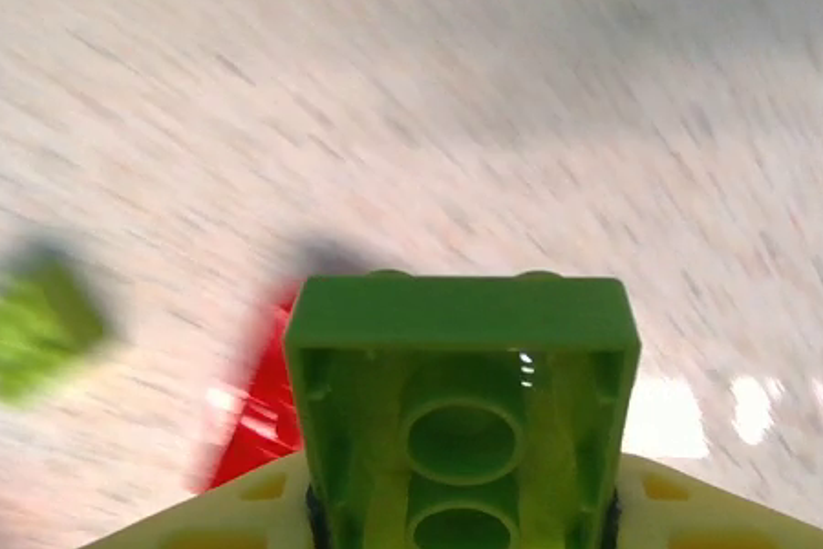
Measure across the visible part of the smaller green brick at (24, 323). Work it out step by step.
Real size ~ 2.9 cm
Endpoints: (0, 289), (60, 374)
Size in pixels = sqrt((60 - 0)**2 + (374 - 289)**2) = 104 px
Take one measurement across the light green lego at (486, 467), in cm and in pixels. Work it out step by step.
Real size ~ 3.0 cm
Endpoints: (309, 467), (615, 467)
Size in pixels = 615 - 309 = 306 px
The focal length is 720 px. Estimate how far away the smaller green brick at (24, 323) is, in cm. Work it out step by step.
Distance from the camera = focal length * real size / size in pixels = 720 * 2.9 / 104 = 20.1 cm
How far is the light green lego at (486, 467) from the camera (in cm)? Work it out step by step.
Distance from the camera = focal length * real size / size in pixels = 720 * 3.0 / 306 = 7.1 cm
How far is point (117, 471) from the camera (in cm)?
22.7
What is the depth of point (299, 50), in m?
0.187
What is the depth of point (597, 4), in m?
0.173
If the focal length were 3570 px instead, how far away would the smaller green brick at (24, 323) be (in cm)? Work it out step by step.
Distance from the camera = focal length * real size / size in pixels = 3570 * 2.9 / 104 = 99.5 cm
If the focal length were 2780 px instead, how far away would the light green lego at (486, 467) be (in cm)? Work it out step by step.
Distance from the camera = focal length * real size / size in pixels = 2780 * 3.0 / 306 = 27.3 cm
